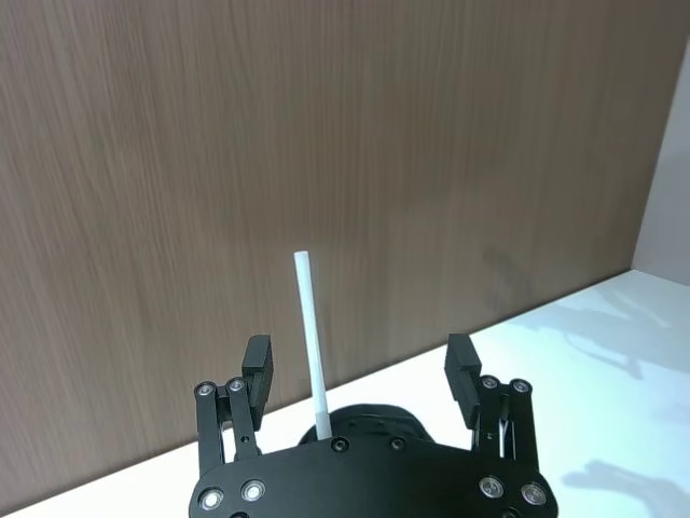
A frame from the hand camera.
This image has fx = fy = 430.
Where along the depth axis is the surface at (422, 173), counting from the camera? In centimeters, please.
42.9 centimeters

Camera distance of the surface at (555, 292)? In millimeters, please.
637 millimeters

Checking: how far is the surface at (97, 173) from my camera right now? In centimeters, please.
28.2 centimeters

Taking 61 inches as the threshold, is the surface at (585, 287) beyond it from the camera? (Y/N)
N

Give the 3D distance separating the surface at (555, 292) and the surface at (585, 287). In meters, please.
0.083 meters

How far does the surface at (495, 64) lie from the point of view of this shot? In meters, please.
0.432 meters

